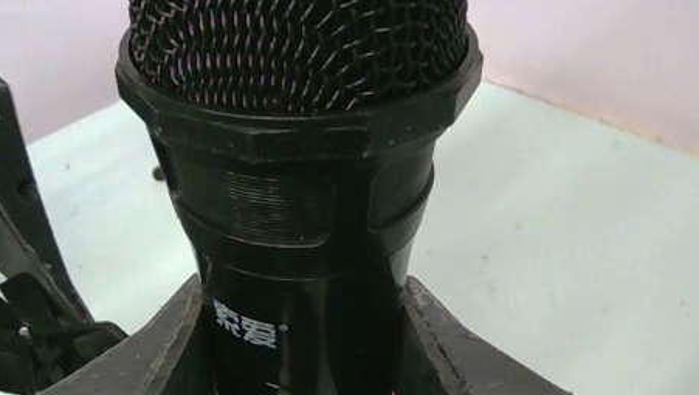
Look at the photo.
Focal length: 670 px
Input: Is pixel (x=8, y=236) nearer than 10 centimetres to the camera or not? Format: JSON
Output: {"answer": false}
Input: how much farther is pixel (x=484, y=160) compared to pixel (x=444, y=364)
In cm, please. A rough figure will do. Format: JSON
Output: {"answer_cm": 59}
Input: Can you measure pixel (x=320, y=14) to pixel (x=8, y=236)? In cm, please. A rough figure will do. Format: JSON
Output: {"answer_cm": 21}
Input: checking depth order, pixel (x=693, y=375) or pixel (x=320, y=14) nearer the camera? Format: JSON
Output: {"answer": "pixel (x=320, y=14)"}
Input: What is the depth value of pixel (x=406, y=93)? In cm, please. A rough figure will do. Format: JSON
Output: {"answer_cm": 8}
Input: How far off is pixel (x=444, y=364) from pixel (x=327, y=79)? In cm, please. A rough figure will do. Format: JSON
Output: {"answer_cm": 4}
